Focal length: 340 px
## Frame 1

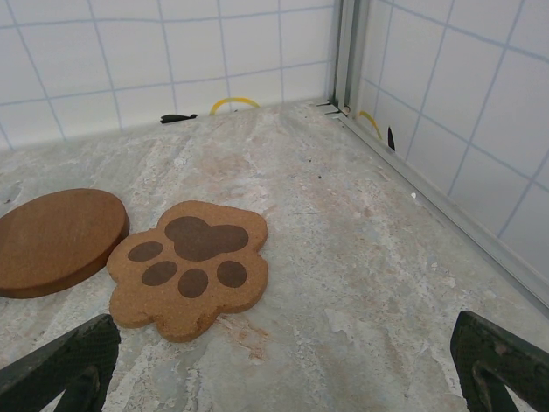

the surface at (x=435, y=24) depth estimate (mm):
337
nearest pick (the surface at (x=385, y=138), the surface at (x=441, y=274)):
surface at (x=441, y=274)
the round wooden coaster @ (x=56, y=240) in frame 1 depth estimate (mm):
258
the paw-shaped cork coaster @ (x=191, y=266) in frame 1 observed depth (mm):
242
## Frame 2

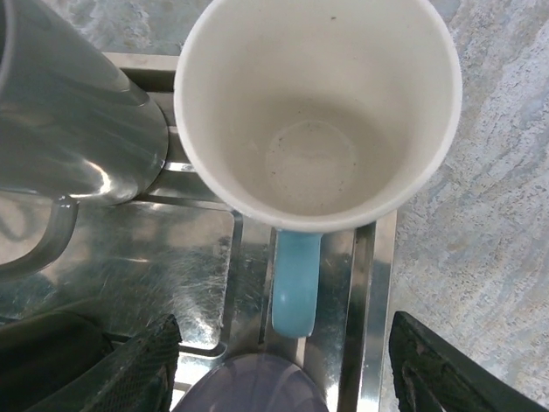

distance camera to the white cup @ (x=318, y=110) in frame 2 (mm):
181
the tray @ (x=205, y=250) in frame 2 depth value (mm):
202
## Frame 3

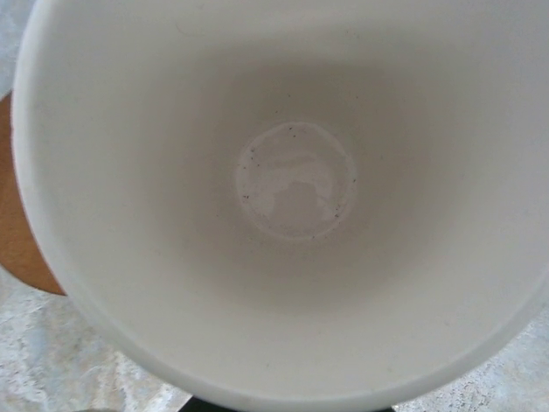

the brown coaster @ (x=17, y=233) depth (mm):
160
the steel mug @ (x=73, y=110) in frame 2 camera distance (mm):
127
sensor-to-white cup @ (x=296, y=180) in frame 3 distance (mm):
147
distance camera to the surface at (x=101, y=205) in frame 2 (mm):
205
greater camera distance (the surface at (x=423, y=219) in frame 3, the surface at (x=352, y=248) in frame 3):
surface at (x=352, y=248) in frame 3
